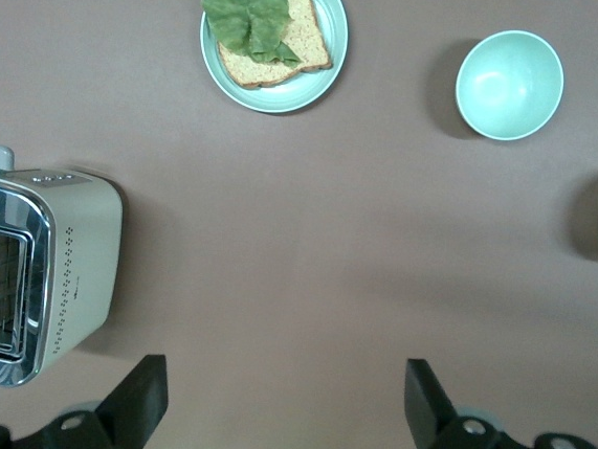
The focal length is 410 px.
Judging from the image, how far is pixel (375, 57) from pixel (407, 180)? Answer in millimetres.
180 mm.
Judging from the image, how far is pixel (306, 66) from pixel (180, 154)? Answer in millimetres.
223 mm.
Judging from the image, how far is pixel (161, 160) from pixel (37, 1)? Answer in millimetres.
277 mm.
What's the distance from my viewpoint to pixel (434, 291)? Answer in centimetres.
61.6 cm.
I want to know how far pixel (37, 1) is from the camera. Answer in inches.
23.0 in.
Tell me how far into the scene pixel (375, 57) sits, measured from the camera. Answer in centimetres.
56.5 cm.
